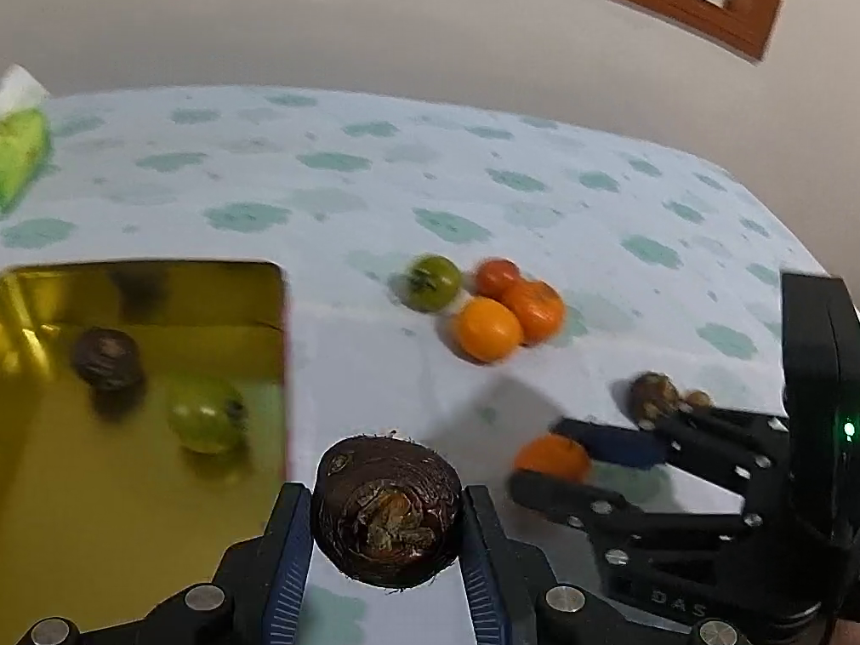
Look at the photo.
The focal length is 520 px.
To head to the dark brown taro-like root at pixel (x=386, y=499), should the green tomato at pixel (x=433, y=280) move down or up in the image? down
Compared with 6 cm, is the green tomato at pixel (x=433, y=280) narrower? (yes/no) yes
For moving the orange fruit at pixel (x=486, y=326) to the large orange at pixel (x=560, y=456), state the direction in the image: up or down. down
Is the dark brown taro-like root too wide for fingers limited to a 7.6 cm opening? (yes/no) no
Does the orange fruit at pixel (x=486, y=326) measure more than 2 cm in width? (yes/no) yes
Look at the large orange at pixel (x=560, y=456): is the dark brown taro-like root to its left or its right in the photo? left
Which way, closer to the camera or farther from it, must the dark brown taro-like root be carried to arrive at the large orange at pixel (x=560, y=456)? farther
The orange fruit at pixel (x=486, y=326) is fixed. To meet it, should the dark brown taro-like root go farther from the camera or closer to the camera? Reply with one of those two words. farther
